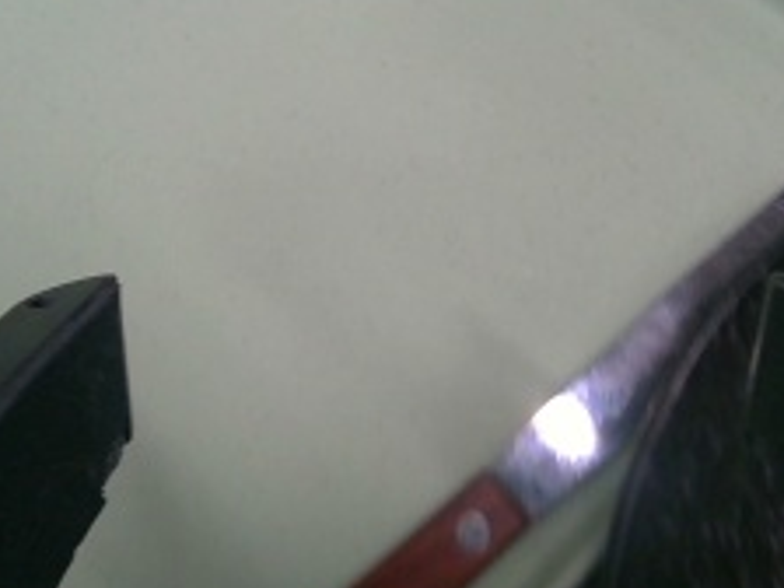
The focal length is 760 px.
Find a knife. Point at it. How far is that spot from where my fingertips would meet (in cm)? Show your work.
Where the fingertips would meet: pixel (425, 327), depth: about 11.2 cm
Knife: pixel (586, 428), depth: about 14.6 cm
Forward = object depth - fingertip depth = 14.6 - 11.2 = 3.4 cm
Right of the fingertips: about 3.4 cm
Down from the fingertips: about 2.2 cm
Straight-line distance = sqrt(forward^2 + right^2 + down^2) = sqrt(3.4^2 + 3.4^2 + 2.2^2) = 5.3 cm
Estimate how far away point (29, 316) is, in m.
0.085
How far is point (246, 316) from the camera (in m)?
0.163
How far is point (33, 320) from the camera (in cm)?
8.3
